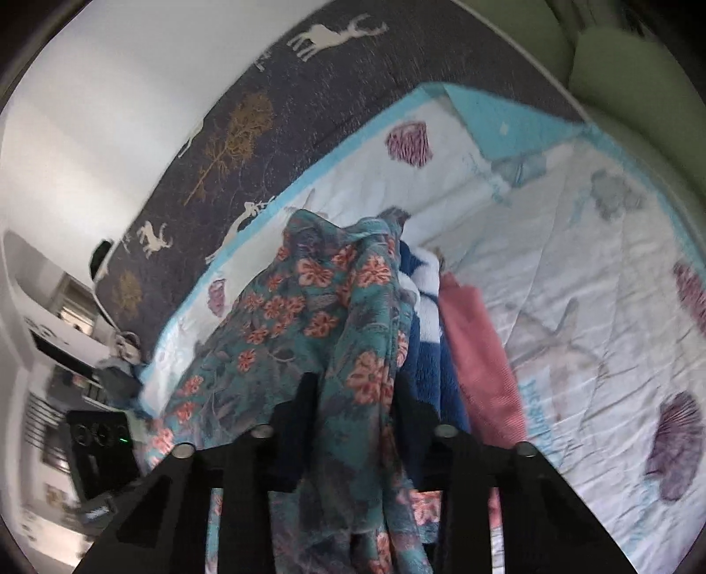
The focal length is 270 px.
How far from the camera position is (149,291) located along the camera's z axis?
0.888 metres

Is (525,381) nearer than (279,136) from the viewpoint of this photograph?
Yes

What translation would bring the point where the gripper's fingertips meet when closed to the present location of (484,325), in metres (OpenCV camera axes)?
(0.102, -0.025, 0.070)

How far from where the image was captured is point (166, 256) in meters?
0.807

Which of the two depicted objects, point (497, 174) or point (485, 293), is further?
point (497, 174)

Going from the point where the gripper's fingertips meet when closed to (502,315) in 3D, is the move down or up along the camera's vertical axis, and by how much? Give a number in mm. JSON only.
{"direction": "up", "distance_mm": 32}

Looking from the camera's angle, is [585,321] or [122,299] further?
[122,299]

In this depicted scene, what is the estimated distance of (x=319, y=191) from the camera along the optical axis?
483 mm

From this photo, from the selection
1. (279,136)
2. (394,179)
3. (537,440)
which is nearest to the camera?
(537,440)

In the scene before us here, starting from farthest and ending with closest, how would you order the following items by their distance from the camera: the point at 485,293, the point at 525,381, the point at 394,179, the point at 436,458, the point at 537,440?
the point at 394,179 → the point at 485,293 → the point at 525,381 → the point at 537,440 → the point at 436,458

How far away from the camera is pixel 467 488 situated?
52 millimetres

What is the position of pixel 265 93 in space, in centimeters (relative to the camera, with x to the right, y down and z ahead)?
(-23.9, -58.6, 53.2)

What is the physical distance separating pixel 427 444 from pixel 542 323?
202 millimetres

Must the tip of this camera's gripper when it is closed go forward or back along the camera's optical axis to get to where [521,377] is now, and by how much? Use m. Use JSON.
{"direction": "forward", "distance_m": 0.064}

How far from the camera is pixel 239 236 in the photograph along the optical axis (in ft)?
1.895

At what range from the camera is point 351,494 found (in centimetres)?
8.1

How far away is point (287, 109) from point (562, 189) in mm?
609

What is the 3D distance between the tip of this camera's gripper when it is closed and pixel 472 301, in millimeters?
136

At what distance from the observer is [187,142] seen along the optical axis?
26.78 inches

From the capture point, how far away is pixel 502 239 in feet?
0.913

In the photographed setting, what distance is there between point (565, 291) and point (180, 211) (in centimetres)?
100.3

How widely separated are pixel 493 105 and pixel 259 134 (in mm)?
548

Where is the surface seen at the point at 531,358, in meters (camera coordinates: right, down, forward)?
(0.152, 0.041, 0.196)

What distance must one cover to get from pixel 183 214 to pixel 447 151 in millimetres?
802

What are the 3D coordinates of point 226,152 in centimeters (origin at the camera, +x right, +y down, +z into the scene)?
(-36.1, -44.6, 61.6)

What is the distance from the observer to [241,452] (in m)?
0.066

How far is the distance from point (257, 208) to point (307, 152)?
16.9 centimetres
